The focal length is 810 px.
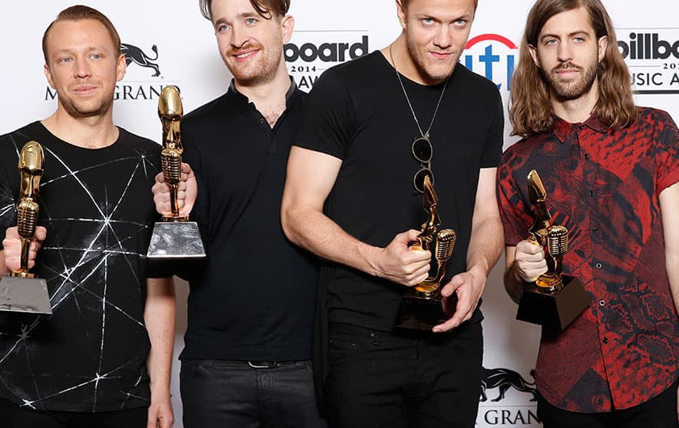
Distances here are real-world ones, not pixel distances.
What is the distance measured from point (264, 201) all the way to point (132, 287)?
412 millimetres

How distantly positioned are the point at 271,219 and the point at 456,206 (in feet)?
1.62

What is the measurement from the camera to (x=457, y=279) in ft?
6.40

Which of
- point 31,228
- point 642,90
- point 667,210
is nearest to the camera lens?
point 31,228

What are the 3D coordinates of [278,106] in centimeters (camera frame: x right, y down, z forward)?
(-17, -31, 231)

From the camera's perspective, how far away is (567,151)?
2202 mm

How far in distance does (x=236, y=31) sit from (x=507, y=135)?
49.8 inches

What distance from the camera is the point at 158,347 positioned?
2.25m

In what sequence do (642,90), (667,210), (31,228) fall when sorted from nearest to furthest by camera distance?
(31,228)
(667,210)
(642,90)

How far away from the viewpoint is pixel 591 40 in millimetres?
2204

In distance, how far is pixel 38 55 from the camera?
3139 millimetres

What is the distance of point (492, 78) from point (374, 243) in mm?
1375

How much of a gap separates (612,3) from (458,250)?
1572mm

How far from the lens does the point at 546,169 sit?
2.20 meters

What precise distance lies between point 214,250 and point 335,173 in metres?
0.43

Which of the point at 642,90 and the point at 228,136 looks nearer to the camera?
the point at 228,136

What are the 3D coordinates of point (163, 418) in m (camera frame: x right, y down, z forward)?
(-0.49, 0.57, 2.27)

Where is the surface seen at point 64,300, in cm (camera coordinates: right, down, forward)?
(-69, 22, 205)

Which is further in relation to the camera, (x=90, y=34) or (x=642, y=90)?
(x=642, y=90)

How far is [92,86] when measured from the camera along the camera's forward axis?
2141 millimetres

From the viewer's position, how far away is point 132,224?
212 centimetres

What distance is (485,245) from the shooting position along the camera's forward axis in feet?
6.98

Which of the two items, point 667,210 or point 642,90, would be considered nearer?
point 667,210
